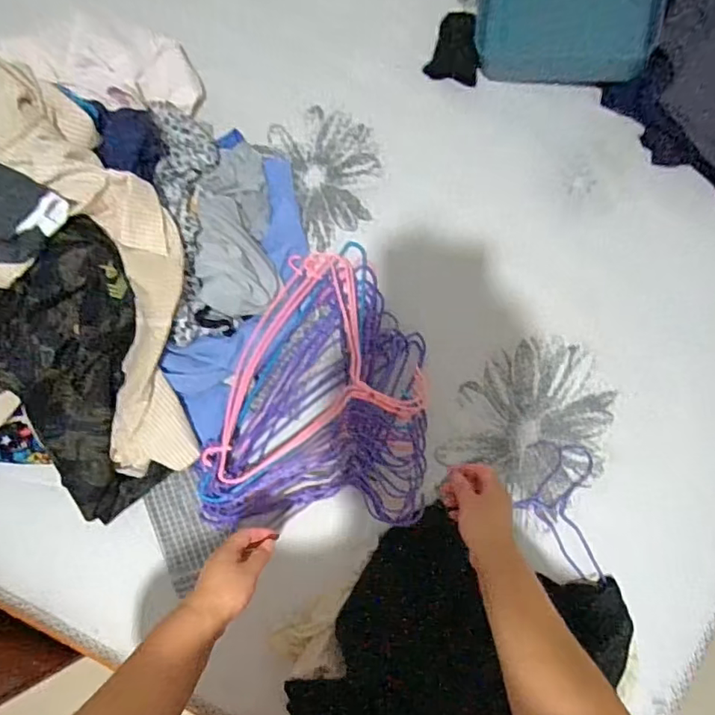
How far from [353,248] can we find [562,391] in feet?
1.264

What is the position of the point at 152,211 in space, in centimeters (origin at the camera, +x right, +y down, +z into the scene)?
(-24.2, -16.0, 69.1)

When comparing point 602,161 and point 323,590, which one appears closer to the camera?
point 323,590

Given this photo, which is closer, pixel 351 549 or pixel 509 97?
pixel 351 549

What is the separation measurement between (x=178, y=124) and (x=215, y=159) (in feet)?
0.230

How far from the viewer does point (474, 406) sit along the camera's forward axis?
81.5 centimetres

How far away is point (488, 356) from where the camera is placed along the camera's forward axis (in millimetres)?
829

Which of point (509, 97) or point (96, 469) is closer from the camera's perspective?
point (96, 469)

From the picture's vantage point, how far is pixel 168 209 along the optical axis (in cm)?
72.0

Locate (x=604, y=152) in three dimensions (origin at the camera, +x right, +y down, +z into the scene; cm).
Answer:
(38.6, -30.2, 91.8)

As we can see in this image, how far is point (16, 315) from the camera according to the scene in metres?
0.684

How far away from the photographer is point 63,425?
72.5cm

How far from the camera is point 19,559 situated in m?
0.777

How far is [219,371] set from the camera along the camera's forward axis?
2.546 ft

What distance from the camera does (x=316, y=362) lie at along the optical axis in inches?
32.80

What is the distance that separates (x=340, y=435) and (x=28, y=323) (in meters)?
0.415

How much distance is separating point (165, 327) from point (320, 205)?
1.090ft

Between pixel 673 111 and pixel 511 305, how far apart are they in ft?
1.229

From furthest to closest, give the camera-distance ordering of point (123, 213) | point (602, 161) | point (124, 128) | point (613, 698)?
point (602, 161)
point (124, 128)
point (123, 213)
point (613, 698)

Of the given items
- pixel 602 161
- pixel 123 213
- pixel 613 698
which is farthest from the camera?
pixel 602 161

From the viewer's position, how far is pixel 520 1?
893mm

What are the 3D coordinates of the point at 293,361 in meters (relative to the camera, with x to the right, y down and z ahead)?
(-0.094, 0.017, 0.821)

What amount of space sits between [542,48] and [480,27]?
9.9 centimetres
